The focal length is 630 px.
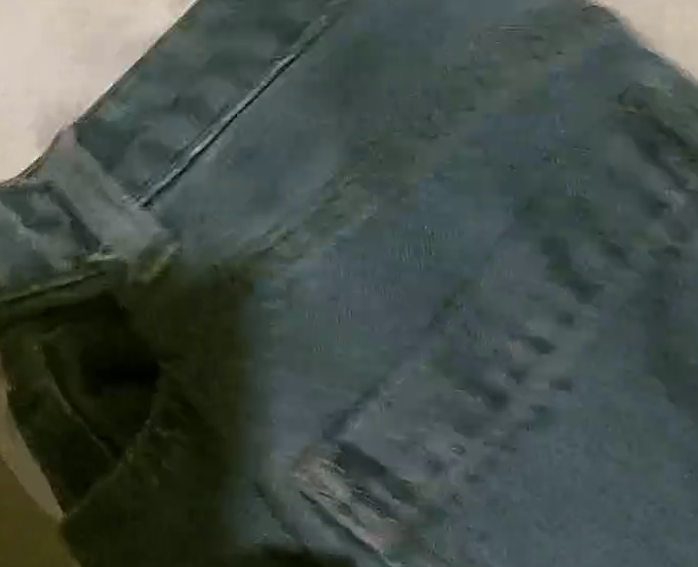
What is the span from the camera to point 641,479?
6.16 inches

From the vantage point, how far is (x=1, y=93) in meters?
0.193

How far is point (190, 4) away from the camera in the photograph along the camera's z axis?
0.646ft

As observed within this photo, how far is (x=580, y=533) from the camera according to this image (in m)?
0.153

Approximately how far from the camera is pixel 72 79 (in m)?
0.192

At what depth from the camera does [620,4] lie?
0.208m

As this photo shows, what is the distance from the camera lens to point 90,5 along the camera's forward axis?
20.2cm

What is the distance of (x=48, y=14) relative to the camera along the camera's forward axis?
0.661 feet

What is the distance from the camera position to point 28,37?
0.653 feet
